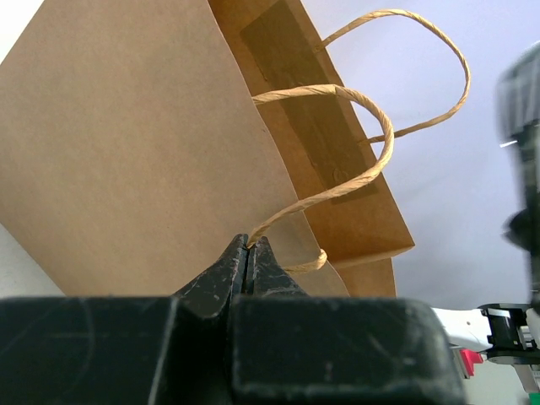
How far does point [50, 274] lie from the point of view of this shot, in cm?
~32.4 centimeters
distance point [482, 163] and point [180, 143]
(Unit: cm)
~74.6 centimeters
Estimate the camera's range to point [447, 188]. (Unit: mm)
~747 millimeters
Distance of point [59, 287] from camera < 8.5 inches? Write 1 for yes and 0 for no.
0
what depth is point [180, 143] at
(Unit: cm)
~16.3 centimeters
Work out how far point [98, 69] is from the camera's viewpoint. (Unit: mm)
~173 millimeters
